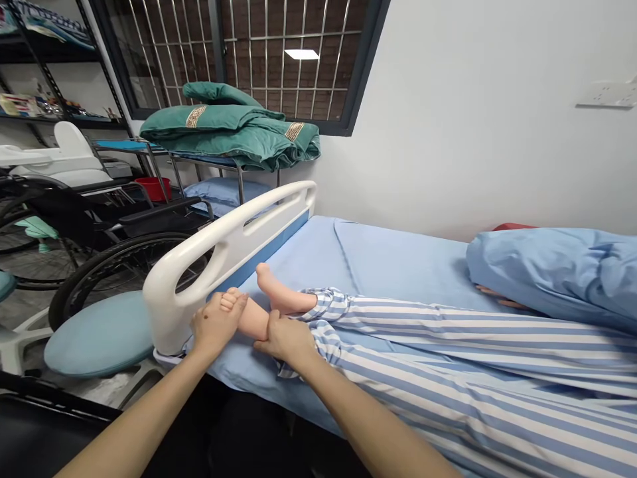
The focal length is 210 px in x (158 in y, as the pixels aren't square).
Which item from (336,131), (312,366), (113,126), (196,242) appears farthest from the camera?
(113,126)

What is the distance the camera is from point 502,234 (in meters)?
0.701

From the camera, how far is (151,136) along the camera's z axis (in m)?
1.035

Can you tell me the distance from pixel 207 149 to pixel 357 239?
37.30 inches

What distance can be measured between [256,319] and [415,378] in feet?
0.941

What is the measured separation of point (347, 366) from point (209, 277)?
33.1 centimetres

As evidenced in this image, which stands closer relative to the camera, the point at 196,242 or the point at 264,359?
the point at 196,242

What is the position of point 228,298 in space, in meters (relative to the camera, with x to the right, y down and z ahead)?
(-0.163, 0.140, 0.349)

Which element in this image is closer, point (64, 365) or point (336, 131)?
point (64, 365)

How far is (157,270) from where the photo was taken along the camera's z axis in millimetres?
297

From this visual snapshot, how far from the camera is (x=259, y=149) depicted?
2.798ft

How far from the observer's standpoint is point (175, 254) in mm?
315

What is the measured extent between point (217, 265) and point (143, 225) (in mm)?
747

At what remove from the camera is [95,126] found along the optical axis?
52.75 inches

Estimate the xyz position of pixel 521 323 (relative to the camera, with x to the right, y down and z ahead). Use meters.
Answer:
(0.402, 0.225, 0.471)

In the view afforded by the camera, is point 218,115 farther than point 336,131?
No

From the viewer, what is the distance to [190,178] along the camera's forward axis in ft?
5.558

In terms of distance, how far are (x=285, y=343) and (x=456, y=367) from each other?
362 millimetres

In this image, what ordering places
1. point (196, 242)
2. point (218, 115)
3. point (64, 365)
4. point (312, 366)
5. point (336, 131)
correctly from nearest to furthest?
1. point (312, 366)
2. point (196, 242)
3. point (64, 365)
4. point (218, 115)
5. point (336, 131)

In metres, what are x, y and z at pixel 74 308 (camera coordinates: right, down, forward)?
(-0.733, 0.275, 0.529)

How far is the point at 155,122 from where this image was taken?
0.941m

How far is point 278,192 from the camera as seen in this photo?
23.45 inches

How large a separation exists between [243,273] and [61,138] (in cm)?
144.9
